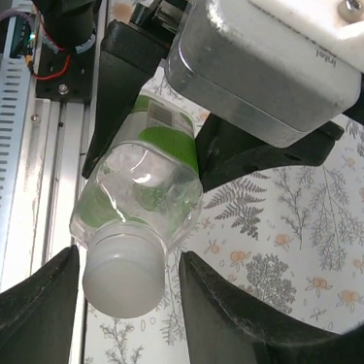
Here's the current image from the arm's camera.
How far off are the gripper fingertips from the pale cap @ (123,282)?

The separation between the fingertips and the pale cap @ (123,282) measures 1.2 cm.

